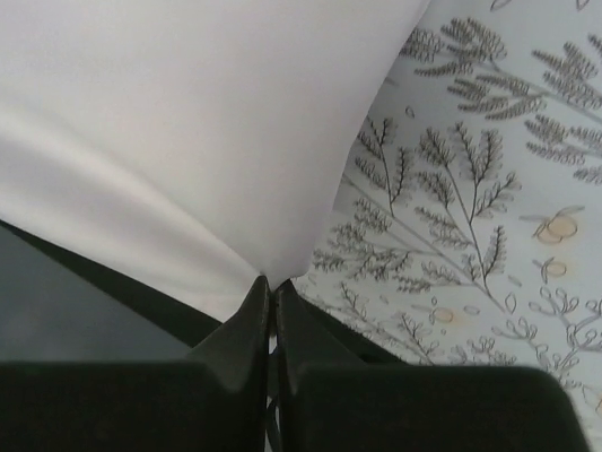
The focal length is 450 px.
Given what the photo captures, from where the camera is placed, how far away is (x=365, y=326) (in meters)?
0.237

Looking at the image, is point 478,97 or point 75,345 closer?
point 478,97

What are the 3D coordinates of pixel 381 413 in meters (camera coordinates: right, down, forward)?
(0.006, 0.013, 0.032)

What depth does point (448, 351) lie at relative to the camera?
0.225 m

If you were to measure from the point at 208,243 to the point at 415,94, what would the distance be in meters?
0.087

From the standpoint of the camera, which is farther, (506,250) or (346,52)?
(506,250)

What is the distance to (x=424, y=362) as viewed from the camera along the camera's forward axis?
0.236 m

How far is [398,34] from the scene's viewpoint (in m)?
0.140

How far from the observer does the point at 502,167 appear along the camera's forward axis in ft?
0.515

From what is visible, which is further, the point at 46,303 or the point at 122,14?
the point at 46,303

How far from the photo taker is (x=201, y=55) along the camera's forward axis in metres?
0.145

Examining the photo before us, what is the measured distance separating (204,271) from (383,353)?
0.427 ft

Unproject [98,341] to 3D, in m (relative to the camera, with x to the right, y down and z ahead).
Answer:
(-0.170, 0.098, 0.364)

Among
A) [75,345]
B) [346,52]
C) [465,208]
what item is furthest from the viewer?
[75,345]

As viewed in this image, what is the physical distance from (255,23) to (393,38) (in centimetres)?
4.4

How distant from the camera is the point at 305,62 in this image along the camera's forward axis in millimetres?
142

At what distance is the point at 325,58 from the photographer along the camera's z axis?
0.141 m

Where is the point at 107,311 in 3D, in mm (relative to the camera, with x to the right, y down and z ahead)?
(-145, 64, 325)

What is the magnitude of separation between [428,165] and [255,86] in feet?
0.228

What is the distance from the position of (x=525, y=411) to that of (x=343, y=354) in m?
0.051

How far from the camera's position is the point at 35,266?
0.327m

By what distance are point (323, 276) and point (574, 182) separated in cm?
11.6

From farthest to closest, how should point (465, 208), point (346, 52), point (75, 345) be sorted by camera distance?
point (75, 345)
point (465, 208)
point (346, 52)
